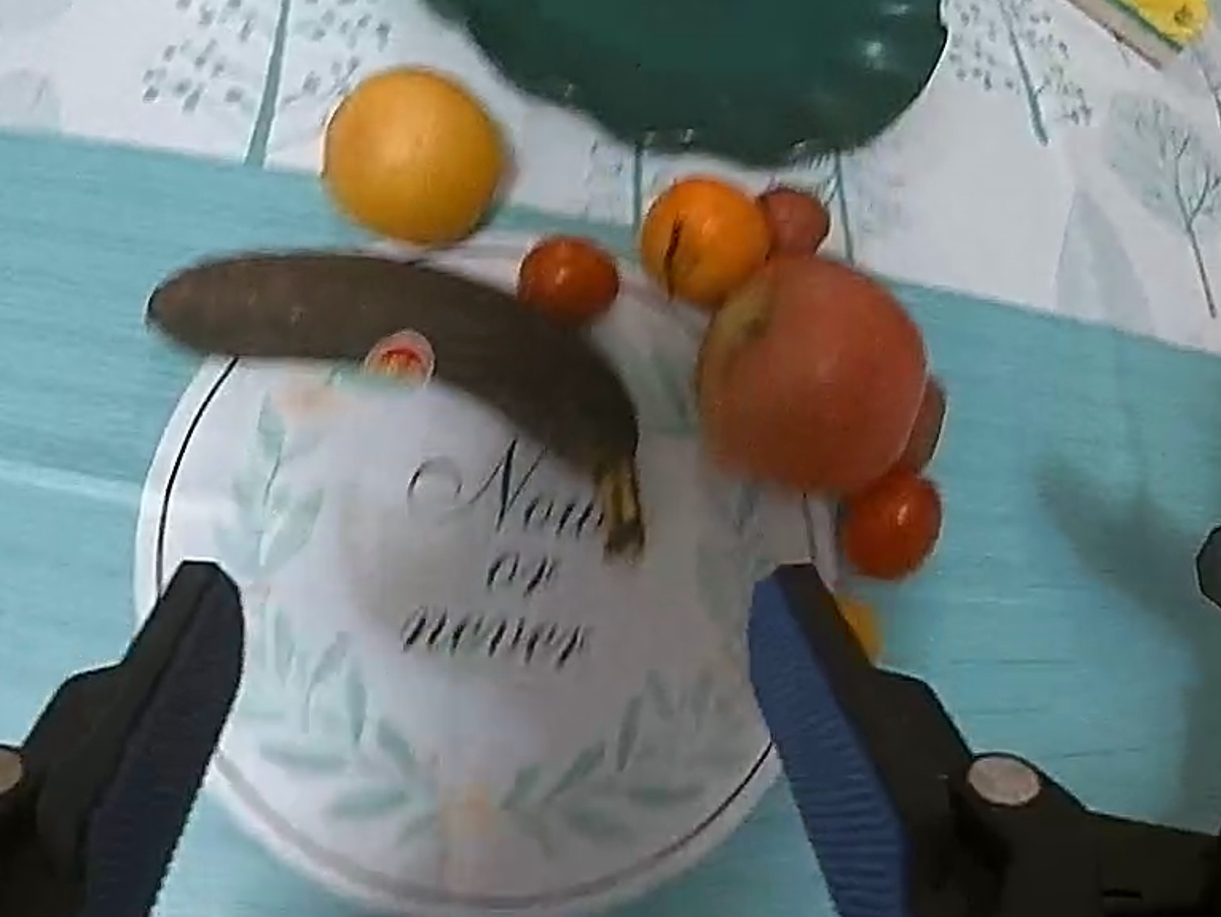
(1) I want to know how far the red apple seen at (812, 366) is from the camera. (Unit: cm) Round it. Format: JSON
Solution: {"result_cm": 25}
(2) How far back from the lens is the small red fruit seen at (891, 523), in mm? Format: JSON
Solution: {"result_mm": 265}
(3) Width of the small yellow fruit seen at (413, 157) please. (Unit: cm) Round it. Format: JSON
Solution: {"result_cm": 5}
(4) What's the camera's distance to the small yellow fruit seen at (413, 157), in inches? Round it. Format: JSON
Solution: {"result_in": 11}
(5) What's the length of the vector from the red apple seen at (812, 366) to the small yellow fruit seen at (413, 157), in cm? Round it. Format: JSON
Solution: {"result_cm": 12}
